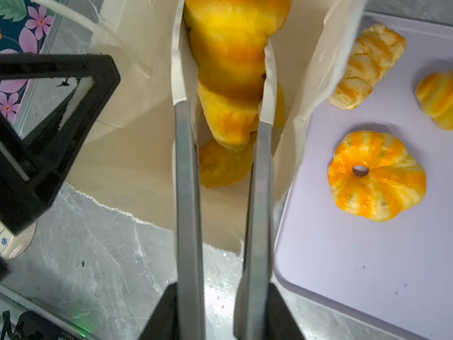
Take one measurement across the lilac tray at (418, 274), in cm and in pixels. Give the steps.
Physical size ≈ 39.0 cm
Opposite edges: (381, 329), (444, 26)
Size in pixels = √((444 − 381)² + (329 − 26)²) = 309 px
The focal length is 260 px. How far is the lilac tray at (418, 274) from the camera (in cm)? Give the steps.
Depth = focal length × physical size / size in pixels = 260 × 39.0 / 309 = 32.8 cm
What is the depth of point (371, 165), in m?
0.328
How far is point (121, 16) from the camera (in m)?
0.159
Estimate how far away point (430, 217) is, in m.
0.333
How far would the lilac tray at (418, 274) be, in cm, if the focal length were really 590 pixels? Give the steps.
Depth = focal length × physical size / size in pixels = 590 × 39.0 / 309 = 74.5 cm
